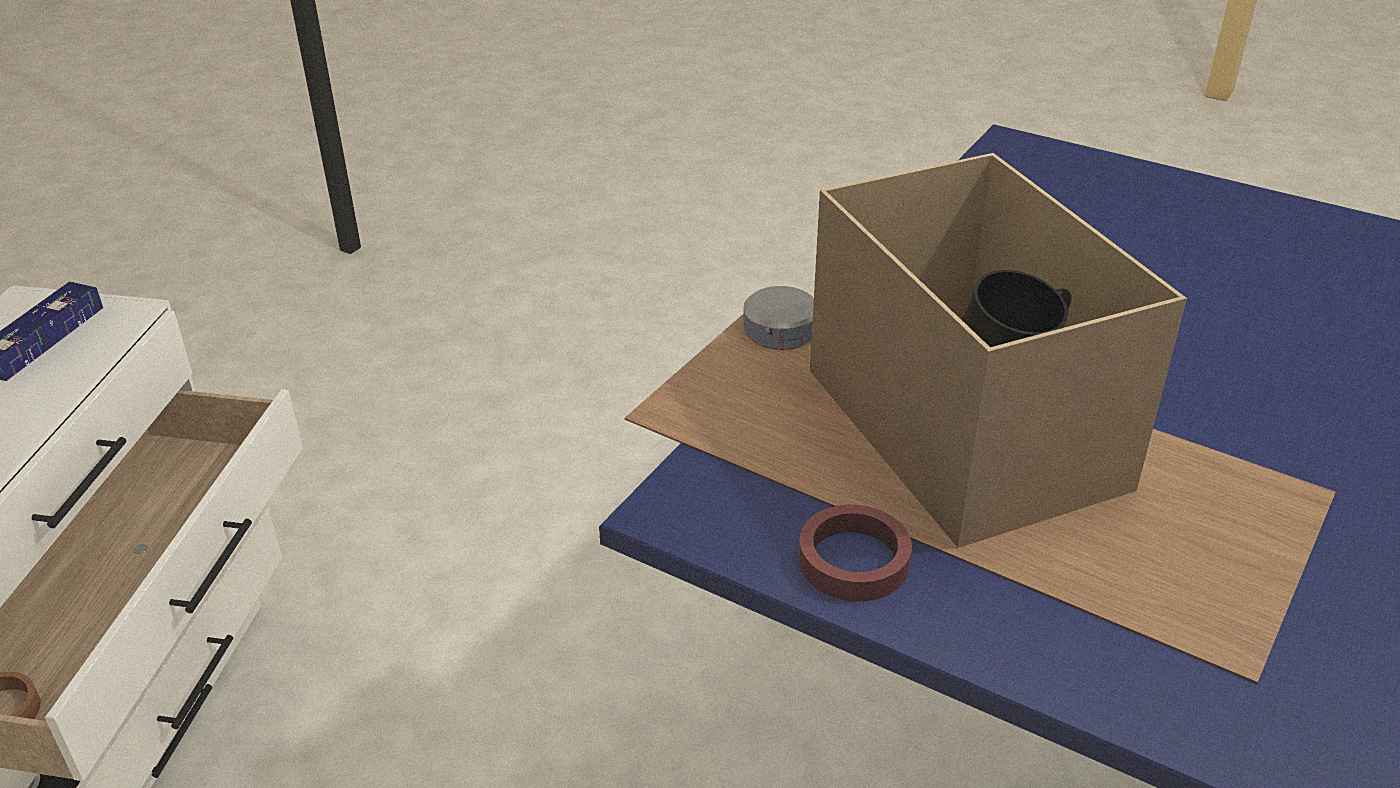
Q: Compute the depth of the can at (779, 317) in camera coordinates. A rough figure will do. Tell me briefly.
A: I'd estimate 5 feet.
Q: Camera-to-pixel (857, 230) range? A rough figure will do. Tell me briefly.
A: Looks like 4 feet.
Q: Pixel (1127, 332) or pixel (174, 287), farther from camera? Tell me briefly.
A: That's pixel (174, 287).
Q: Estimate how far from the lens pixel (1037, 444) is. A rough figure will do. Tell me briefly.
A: Estimated at 4 feet.
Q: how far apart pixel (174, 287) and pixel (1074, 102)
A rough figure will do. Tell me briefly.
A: 8 feet or so.
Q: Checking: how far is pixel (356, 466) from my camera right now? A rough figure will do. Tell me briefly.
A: Estimated at 8 feet.
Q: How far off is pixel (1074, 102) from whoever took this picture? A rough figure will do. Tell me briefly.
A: Depth: 13 feet.
